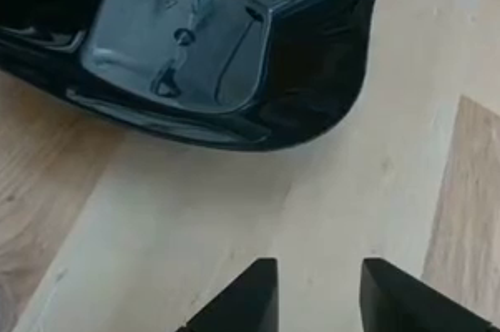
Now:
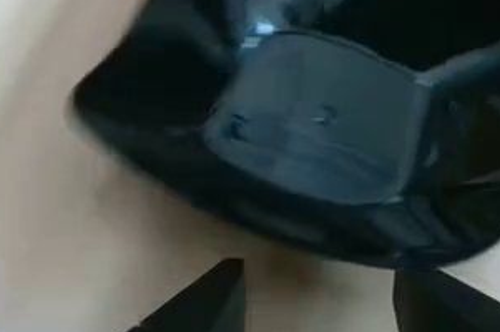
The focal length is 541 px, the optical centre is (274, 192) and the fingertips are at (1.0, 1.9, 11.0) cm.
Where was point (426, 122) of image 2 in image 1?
[268, 45]
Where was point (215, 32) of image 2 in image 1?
out of view
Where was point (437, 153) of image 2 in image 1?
[278, 71]
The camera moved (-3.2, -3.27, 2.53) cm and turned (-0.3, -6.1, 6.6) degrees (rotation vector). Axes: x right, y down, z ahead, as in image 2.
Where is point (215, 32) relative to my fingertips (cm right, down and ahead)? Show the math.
Same point in image 1: out of view, so can't triangulate
Depth by eye ≈ 12.4 cm
Right of the camera = (x - centre x) × depth / focal length = (215 - 274) × 12.4 / 541 = -1.4 cm
Down from the camera = (y - centre y) × depth / focal length = (32 - 192) × 12.4 / 541 = -3.7 cm
From the fingertips = (right, down, depth) - fingertips = (-1.4, -3.7, 12.4) - (1.0, 1.9, 11.0) = (-2.4, -5.6, 1.4) cm
Between the fingers? no
